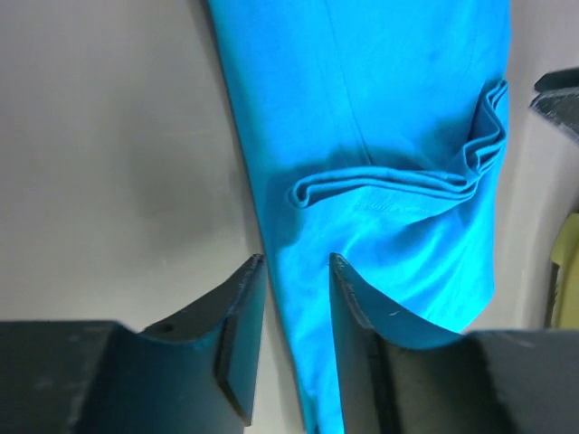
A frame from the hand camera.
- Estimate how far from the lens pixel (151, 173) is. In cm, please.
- It's about 14 centimetres away.
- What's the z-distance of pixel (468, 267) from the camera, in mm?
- The camera is 277 millimetres from pixel (468, 267).
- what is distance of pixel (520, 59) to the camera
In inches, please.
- Depth: 11 inches.
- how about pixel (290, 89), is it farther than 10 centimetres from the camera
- Yes.
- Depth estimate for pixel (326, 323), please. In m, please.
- Close to 0.20 metres.
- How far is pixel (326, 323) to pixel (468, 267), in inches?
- That's roughly 6 inches.
